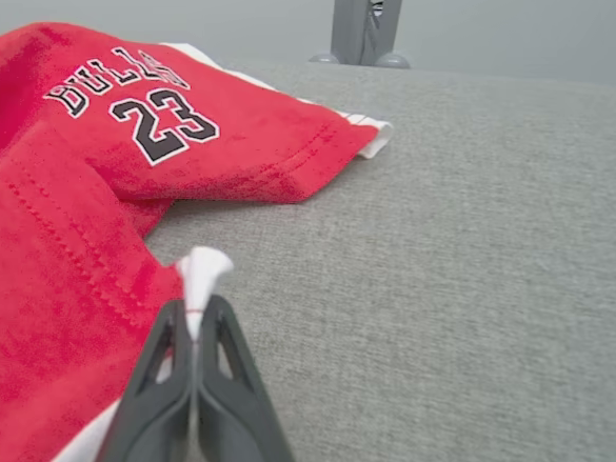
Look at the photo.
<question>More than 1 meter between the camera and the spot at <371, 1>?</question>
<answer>no</answer>
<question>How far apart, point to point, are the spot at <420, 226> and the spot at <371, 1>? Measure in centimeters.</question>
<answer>approx. 42.6 centimeters</answer>
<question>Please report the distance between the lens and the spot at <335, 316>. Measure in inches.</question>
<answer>approx. 6.8 inches</answer>
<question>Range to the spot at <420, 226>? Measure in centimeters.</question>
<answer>approx. 20.8 centimeters</answer>
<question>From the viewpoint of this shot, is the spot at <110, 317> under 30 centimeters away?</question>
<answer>yes</answer>
